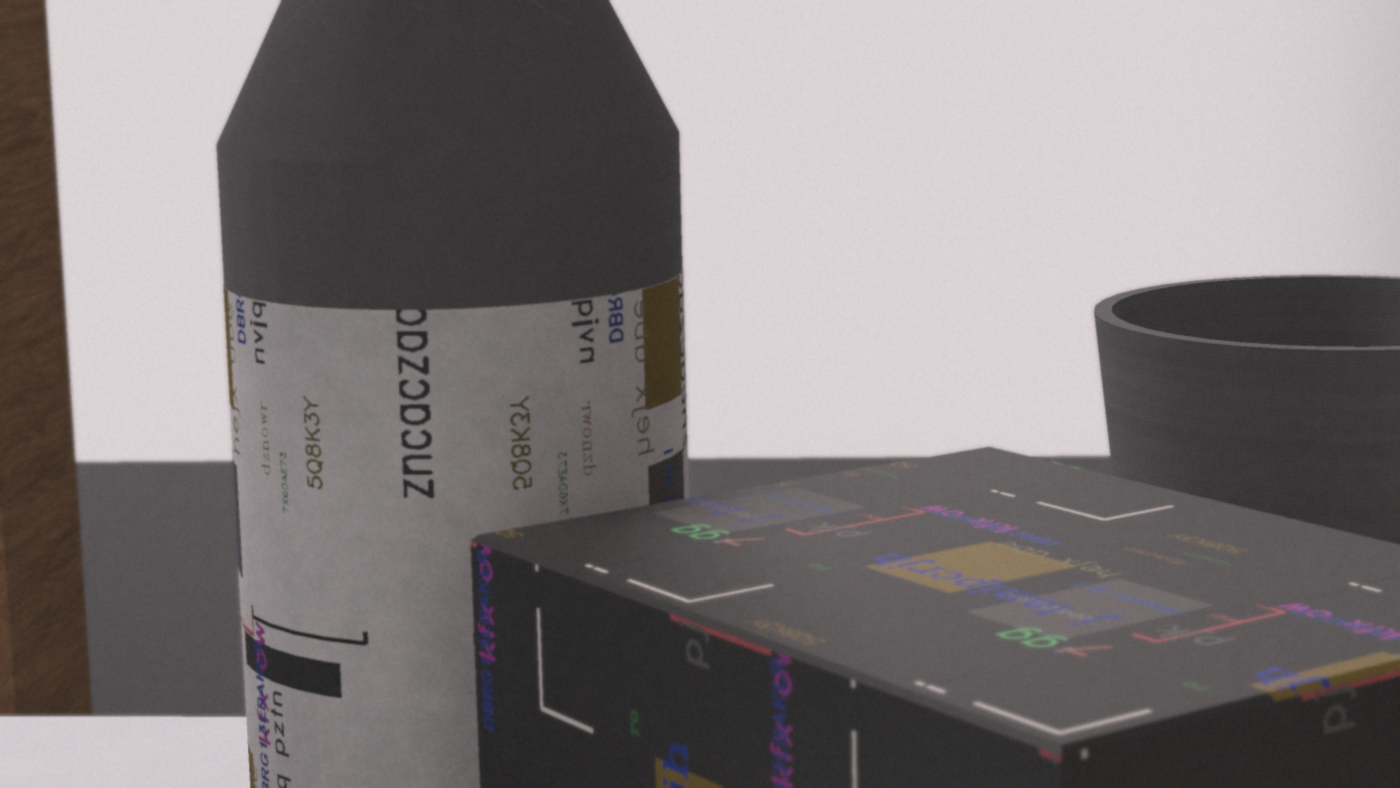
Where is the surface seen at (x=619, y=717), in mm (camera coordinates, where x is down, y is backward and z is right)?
(39, -344, -10)

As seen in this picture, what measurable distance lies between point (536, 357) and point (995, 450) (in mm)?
70

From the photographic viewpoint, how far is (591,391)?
395 millimetres

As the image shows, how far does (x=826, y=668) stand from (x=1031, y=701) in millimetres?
26

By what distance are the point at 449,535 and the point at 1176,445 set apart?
5.12 inches

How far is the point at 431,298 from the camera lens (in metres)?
0.385

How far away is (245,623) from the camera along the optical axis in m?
0.416

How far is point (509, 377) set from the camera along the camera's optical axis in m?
0.389

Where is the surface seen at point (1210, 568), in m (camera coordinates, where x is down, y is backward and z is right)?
(0.021, -0.343, 0.061)

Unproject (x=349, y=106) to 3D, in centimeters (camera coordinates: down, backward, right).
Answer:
(-3.9, -38.6, -4.7)

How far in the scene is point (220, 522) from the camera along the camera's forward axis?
4561 mm

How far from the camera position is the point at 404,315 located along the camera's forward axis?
386 mm

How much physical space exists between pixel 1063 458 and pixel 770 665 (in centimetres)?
461.9

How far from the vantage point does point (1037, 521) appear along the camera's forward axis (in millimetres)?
369

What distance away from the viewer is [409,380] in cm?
38.7

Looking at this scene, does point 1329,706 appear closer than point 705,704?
Yes

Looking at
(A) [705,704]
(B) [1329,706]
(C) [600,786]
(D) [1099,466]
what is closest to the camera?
(B) [1329,706]

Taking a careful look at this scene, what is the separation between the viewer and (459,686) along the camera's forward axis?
395 millimetres

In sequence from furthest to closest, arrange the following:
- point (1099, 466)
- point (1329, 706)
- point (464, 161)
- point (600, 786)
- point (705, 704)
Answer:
point (1099, 466) > point (464, 161) > point (600, 786) > point (705, 704) > point (1329, 706)

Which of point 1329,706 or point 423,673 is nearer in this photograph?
point 1329,706

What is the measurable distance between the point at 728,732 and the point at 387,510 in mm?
85

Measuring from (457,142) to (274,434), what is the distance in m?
0.050

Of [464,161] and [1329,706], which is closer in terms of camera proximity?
[1329,706]
